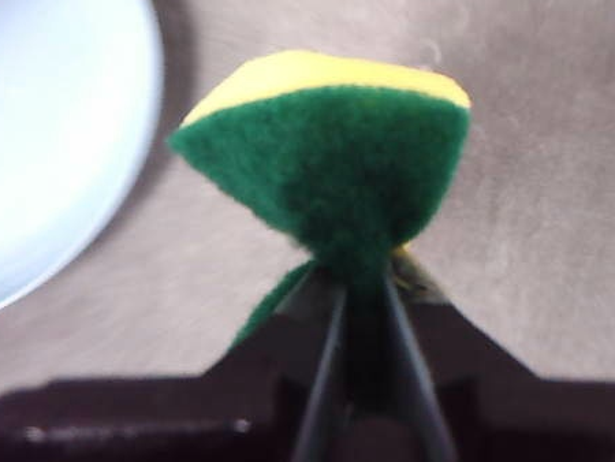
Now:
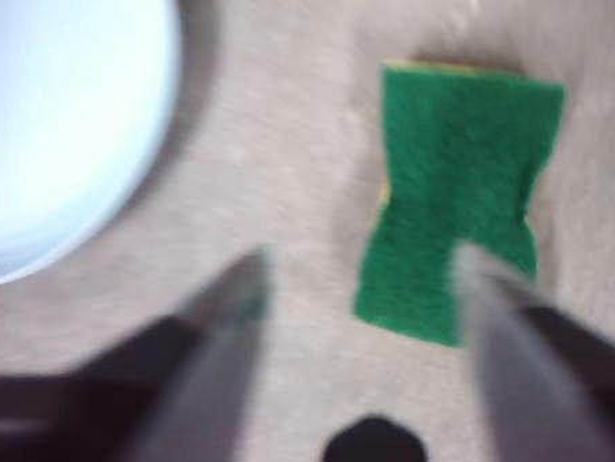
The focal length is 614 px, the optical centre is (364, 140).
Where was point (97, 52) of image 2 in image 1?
[74, 89]
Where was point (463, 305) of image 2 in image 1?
on the gripper
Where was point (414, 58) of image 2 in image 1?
hidden
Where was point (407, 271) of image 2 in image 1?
hidden
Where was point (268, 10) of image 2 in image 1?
[246, 55]
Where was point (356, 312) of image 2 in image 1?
hidden
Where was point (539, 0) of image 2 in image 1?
[493, 55]
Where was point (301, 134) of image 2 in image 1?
hidden
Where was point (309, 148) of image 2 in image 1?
hidden
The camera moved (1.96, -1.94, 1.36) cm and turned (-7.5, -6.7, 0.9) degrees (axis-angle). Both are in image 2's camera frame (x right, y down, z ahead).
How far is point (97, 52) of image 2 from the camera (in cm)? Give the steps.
In image 1: (74, 89)
Lens distortion: small
Without the rotation = (74, 89) rotated by (7.5, 6.7, -0.9) degrees = (152, 15)
Shift in x = 152 − 97 = 55 px
Pixels from centre = 152 − 364 = -212 px
Depth = (focal length × move right − pixels from centre × move ahead) / shift = (614 × 1.96 − (-212) × 1.36) / 55 = (1203.44 − (-288.32)) / 55 = 1491.76 / 55 = 27.1 cm
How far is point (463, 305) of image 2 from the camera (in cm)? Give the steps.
In image 1: it moves with the camera, so can't triangulate
Depth ≈ 12.1 cm
